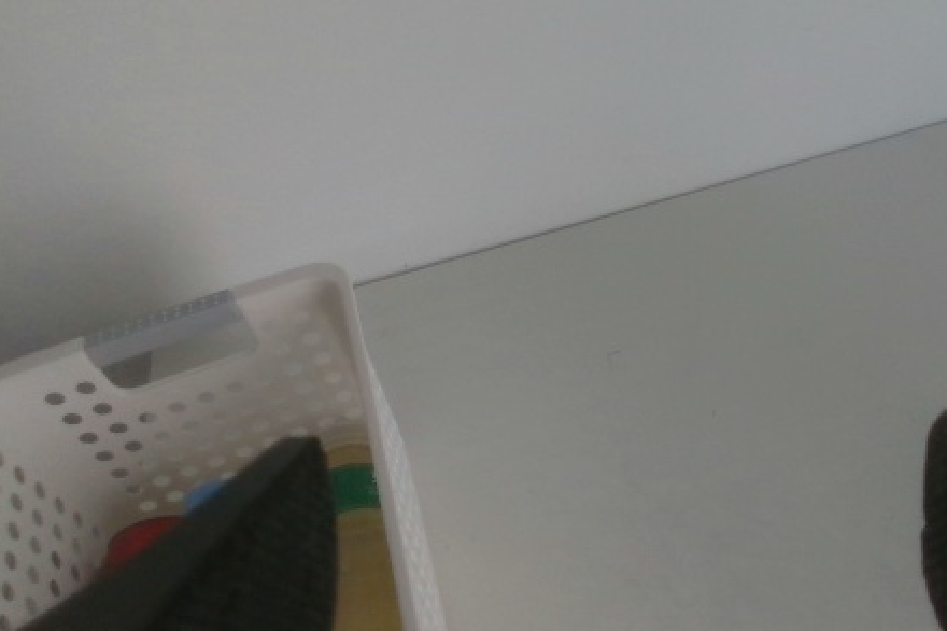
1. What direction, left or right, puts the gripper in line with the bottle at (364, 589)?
left
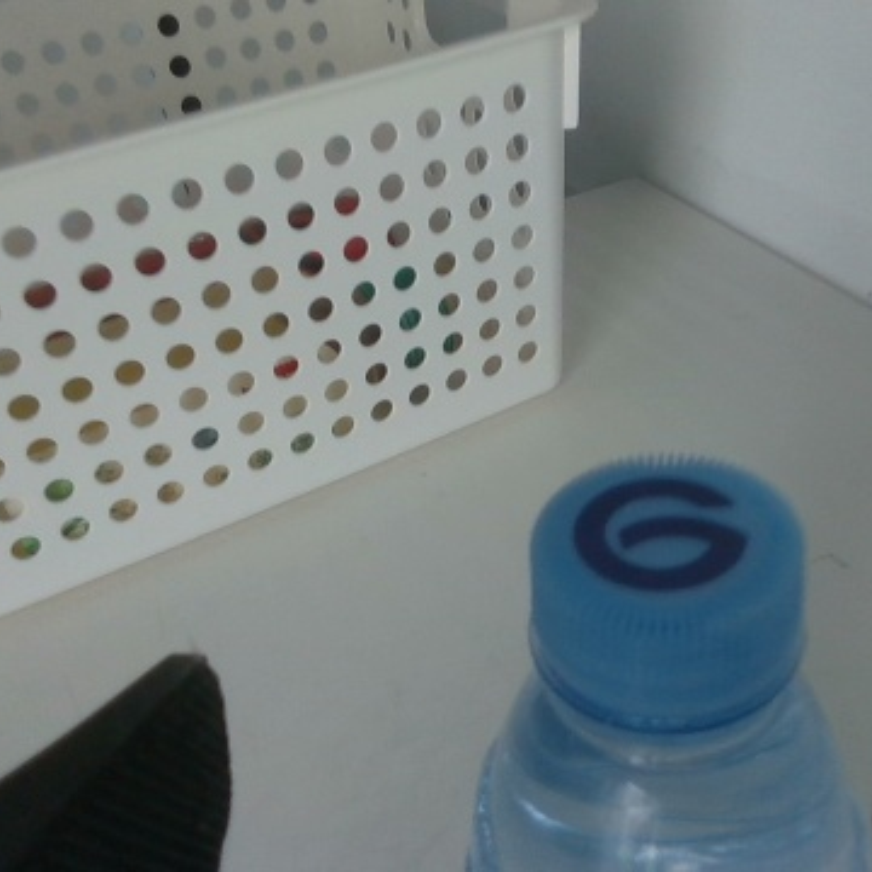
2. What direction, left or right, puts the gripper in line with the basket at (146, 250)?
left
